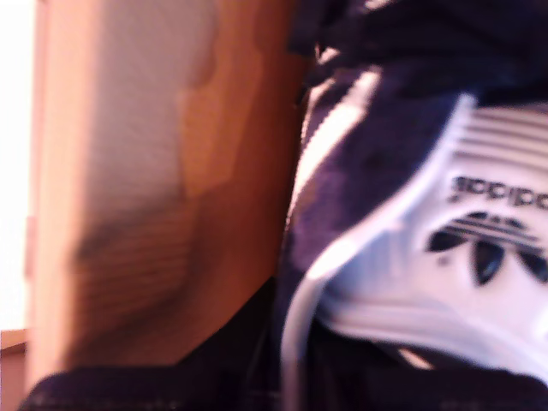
Q1. Which has the larger distance to the camera, the surface at (21, 54) or the surface at (354, 324)?
A1. the surface at (21, 54)

Q2. Tell me how far into the scene the surface at (4, 29) sits, measured from the camera.
A2. about 9.2 inches

Q3. Camera distance of the surface at (9, 28)?
A3. about 9.3 inches

